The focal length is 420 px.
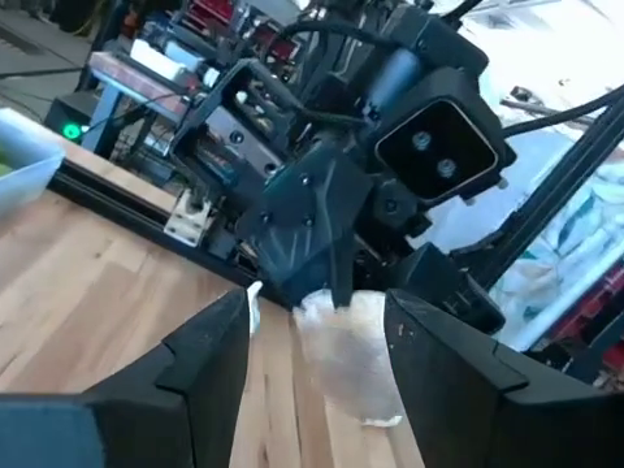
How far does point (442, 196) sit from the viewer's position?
213mm

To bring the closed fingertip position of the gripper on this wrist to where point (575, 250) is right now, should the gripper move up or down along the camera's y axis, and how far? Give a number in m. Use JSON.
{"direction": "down", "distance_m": 0.071}

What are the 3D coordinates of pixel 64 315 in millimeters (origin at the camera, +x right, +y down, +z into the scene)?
(-232, 76, 378)

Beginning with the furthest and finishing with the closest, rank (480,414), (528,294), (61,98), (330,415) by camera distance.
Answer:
(528,294) > (61,98) > (330,415) > (480,414)

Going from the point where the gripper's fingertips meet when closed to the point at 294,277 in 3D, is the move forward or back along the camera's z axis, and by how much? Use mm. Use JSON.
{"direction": "forward", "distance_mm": 55}

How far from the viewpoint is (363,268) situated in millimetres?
205

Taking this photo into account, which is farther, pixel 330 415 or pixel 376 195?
pixel 330 415

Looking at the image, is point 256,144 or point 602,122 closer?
point 256,144

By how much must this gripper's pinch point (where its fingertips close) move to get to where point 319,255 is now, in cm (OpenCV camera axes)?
(0.0, -1.2, 5.4)

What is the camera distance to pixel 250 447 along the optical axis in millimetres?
377

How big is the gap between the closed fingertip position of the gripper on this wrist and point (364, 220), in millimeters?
104

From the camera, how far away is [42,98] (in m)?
2.934

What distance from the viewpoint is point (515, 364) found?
0.068 m

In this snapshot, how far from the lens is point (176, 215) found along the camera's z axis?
2.084 ft

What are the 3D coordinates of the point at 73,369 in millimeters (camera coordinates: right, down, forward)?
(-200, 114, 337)

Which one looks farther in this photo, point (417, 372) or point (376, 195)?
point (376, 195)

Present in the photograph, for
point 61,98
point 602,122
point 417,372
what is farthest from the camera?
point 61,98

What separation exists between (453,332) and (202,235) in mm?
578

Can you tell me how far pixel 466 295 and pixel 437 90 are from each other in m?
0.101

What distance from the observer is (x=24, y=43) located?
369.1cm

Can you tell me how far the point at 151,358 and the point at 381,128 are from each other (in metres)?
0.170

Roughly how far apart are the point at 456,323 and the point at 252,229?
0.375ft

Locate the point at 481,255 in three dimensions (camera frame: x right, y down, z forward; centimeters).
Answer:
(24.7, 3.1, 63.3)

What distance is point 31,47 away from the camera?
374.3 cm

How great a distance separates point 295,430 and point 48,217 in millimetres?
377

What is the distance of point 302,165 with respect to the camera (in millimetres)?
177

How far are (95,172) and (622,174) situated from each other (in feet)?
8.804
